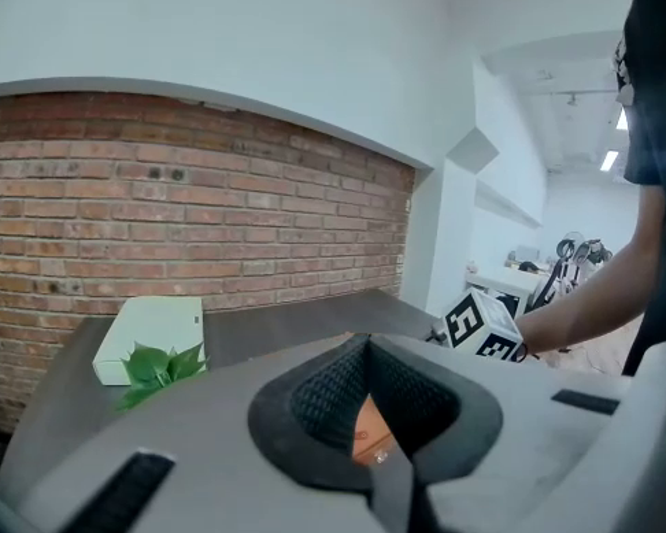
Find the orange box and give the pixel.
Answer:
(366, 424)

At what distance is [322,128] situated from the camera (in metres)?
0.64

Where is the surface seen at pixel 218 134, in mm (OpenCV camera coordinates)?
(-391, -409, 565)

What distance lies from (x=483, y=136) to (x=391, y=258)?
85.0cm

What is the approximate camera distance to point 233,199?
65.6cm

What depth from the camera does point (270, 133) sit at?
642 mm

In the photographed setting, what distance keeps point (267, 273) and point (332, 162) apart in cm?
51.4

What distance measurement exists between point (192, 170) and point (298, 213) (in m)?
0.39

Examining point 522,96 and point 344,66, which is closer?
point 344,66

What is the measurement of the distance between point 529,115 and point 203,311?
179.45 inches

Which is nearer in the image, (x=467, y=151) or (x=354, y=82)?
(x=354, y=82)

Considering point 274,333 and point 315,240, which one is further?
point 315,240

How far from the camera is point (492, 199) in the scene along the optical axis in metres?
1.60

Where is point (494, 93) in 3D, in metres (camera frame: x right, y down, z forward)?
(0.936, -1.019, 0.733)

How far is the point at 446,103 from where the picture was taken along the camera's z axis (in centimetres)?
77.0

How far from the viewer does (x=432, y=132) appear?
2.768ft

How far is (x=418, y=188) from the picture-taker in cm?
103.6

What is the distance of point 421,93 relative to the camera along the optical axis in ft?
2.42
